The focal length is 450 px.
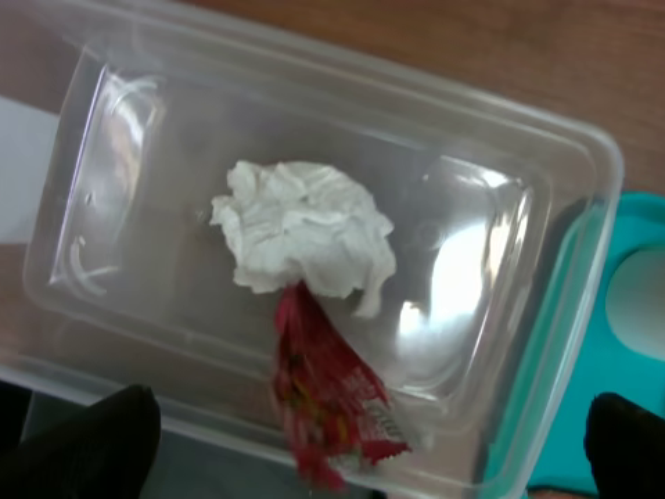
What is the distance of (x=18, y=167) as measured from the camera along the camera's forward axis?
0.914ft

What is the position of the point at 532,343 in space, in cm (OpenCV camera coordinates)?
(13.3, 6.2, 28.6)

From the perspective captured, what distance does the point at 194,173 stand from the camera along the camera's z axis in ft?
1.029

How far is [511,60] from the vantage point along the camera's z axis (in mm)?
290

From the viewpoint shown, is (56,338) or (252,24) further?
(56,338)

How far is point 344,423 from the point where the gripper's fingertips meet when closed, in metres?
0.148

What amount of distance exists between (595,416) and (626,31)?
0.982ft

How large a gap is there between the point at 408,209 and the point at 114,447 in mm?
238

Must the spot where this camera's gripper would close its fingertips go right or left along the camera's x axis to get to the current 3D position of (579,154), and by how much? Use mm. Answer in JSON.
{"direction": "right", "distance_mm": 103}

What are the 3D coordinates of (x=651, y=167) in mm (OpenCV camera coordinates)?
(215, -56, 282)

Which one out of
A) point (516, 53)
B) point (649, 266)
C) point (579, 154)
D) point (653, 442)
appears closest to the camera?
point (653, 442)

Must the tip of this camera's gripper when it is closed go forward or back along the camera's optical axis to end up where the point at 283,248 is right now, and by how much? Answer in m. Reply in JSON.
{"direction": "forward", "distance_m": 0.187}

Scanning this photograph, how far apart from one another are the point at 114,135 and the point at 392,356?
24.0 centimetres

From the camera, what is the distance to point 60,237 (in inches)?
12.69

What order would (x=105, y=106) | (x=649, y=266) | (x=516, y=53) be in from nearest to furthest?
(x=649, y=266) < (x=516, y=53) < (x=105, y=106)

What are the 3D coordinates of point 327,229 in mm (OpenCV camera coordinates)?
(-2, -12, 277)

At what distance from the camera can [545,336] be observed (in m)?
0.285

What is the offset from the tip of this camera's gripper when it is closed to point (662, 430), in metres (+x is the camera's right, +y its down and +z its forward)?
(0.047, -0.004, -0.025)

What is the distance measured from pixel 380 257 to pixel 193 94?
168 millimetres

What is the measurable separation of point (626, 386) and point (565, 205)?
0.131 metres

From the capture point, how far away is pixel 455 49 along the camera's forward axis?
0.965 feet

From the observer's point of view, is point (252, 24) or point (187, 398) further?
point (187, 398)

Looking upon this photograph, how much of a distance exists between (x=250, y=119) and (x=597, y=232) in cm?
22.4

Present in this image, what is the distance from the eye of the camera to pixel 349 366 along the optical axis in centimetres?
28.0

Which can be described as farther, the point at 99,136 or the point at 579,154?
the point at 99,136

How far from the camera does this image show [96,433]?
0.079m

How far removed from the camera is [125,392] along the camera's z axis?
90mm
